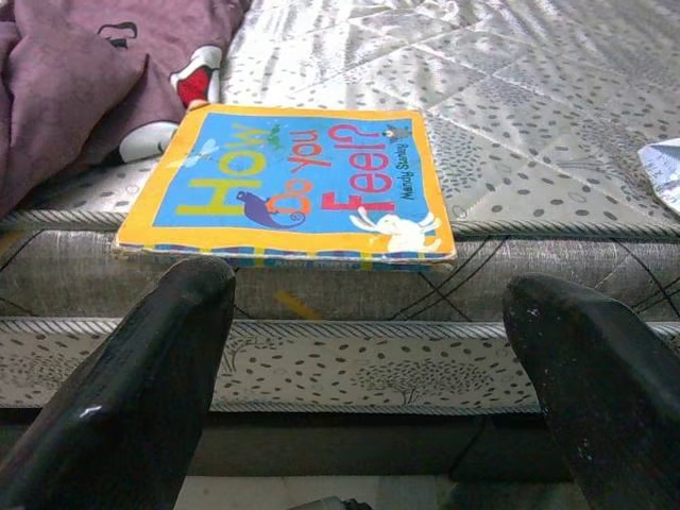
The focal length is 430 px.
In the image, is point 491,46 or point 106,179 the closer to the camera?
point 106,179

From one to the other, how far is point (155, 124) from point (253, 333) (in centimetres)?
17.2

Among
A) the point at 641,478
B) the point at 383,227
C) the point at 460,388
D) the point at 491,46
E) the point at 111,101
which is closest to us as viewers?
the point at 641,478

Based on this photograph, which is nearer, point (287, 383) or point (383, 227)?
point (383, 227)

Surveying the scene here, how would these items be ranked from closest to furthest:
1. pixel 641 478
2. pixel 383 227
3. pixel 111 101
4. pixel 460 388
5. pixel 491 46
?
pixel 641 478 → pixel 383 227 → pixel 111 101 → pixel 460 388 → pixel 491 46

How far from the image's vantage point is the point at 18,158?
0.250 m

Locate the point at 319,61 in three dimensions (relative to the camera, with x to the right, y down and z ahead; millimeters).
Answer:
(-23, -195, 435)

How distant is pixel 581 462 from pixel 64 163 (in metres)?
0.313

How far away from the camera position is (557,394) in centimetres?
7.9

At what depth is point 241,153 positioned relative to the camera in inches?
11.92

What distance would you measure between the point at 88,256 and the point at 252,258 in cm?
11.5

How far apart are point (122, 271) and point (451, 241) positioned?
0.199 meters

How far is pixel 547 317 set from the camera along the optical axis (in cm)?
8.3

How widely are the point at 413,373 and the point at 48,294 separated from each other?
0.855 ft

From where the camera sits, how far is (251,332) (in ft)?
0.947

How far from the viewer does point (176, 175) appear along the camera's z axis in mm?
281

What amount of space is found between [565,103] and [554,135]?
0.200 feet

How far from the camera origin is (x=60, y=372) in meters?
0.335

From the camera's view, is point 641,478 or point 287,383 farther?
point 287,383

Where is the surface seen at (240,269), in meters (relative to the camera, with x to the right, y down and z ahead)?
(-0.061, 0.009, 0.261)

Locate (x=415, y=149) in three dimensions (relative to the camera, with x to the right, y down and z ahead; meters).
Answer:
(0.053, -0.076, 0.312)

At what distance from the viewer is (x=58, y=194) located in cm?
28.6

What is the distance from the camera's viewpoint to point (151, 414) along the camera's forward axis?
6.1cm
